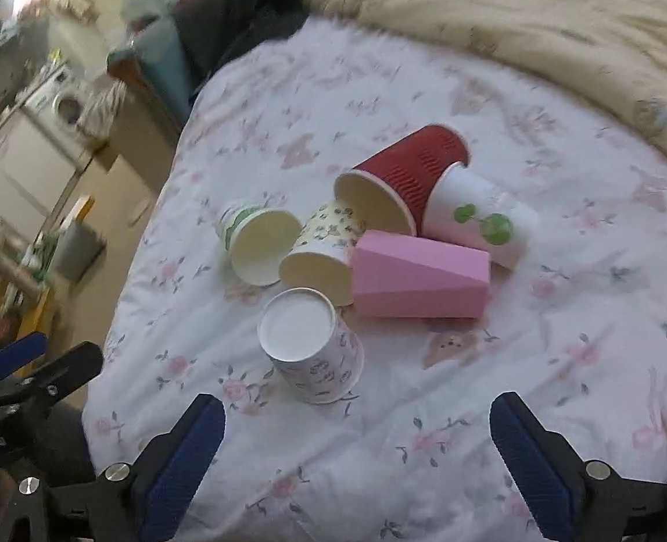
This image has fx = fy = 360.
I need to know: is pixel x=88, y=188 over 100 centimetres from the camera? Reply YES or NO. YES.
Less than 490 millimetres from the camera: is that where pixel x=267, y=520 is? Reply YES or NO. YES.
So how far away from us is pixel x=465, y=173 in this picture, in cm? I'd estimate 26.3 centimetres.
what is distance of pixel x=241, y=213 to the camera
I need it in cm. I'd estimate 31.8 centimetres.
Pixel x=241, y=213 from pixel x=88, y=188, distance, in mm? approx 2341 millimetres
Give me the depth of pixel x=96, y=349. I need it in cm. Approximately 15.4 centimetres.
